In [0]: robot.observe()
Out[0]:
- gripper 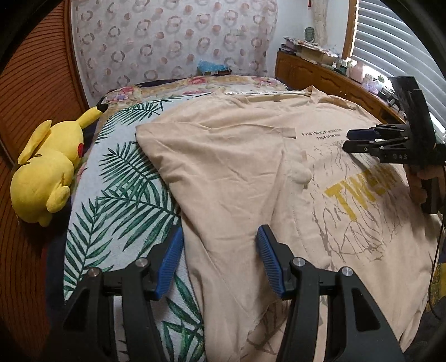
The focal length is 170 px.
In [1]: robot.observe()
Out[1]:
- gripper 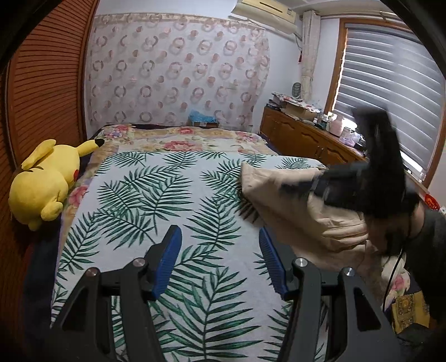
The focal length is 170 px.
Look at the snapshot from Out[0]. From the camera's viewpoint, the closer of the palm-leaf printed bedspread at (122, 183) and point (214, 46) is the palm-leaf printed bedspread at (122, 183).
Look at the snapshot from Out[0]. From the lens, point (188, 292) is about 3.9 in away.
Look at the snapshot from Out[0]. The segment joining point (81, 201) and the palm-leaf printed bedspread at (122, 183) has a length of 2.2 in.
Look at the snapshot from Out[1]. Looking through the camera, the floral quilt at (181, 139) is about 47.8 in away.
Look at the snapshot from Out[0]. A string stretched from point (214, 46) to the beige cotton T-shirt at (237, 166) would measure 78.9 in.
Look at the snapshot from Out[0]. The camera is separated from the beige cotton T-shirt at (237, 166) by 6.3 in.
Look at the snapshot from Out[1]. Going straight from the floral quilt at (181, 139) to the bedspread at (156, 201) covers 40.8 in.
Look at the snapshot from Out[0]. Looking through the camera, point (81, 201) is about 5.4 in away.
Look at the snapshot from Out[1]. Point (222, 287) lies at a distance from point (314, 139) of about 66.8 in.
